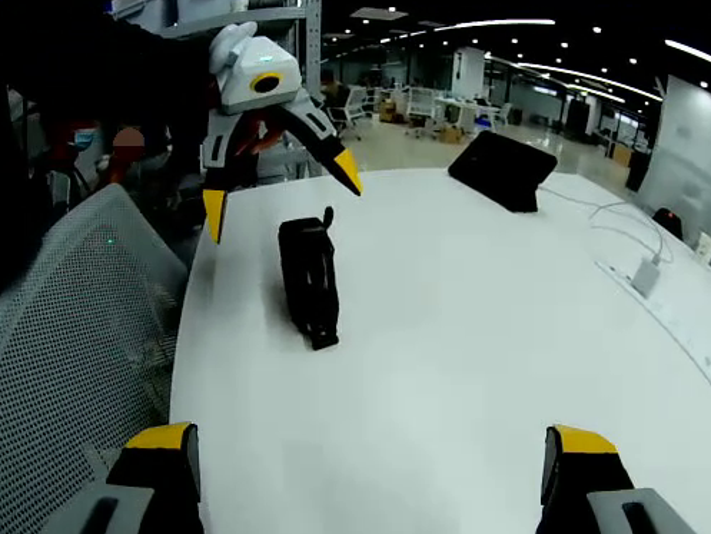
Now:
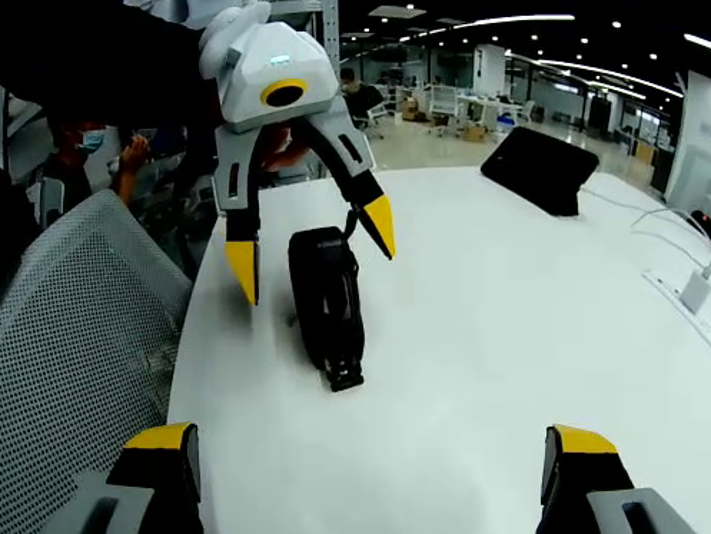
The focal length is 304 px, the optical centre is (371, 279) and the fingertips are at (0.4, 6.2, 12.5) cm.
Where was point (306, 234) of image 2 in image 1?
[292, 223]
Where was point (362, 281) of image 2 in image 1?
[339, 264]
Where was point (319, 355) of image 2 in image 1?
[302, 320]
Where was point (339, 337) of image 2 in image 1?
[319, 306]
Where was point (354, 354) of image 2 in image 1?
[331, 320]
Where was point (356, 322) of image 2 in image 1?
[332, 293]
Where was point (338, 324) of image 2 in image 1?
[318, 292]
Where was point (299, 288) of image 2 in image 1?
[287, 265]
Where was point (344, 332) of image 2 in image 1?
[322, 301]
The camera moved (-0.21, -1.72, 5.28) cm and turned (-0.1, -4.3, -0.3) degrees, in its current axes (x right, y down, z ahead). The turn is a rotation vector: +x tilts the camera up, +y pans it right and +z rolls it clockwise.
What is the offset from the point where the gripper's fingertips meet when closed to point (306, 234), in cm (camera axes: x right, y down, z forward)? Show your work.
In image 1: (292, 223)
Lens distortion: too large to triangulate
Depth by eye ≈ 21.0 cm
Right of the camera = (x - centre x) × depth / focal length = (306 - 371) × 21.0 / 304 = -4.5 cm
Down from the camera = (y - centre y) × depth / focal length = (234 - 279) × 21.0 / 304 = -3.1 cm
Offset = (right, down, depth) - fingertips = (-4.5, -3.1, 21.0) - (0.4, 6.2, 12.5) = (-4.9, -9.3, 8.5) cm
Between the fingers? no
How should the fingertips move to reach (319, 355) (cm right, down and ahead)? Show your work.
In image 1: (302, 320)
Lens distortion: small
With the camera's turn undone = (302, 320) rotated by (0.1, 4.3, 0.3) degrees = (325, 319)
Disparity in y = 319 - 355 = -36 px
Pixels from centre = 319 - 279 = 40 px
Depth = (focal length × move down - pixels from centre × move ahead) / disparity = (304 × (-1.72) - 40 × 5.28) / (-36) = (-522.88 - 211.2) / (-36) = -734.08 / (-36) = 20.4 cm
Right of the camera ≈ -3.6 cm
Down from the camera ≈ 5.3 cm
Offset = (right, down, depth) - fingertips = (-3.6, 5.3, 20.4) - (0.4, 6.2, 12.5) = (-4.0, -0.9, 7.9) cm
Between the fingers? no
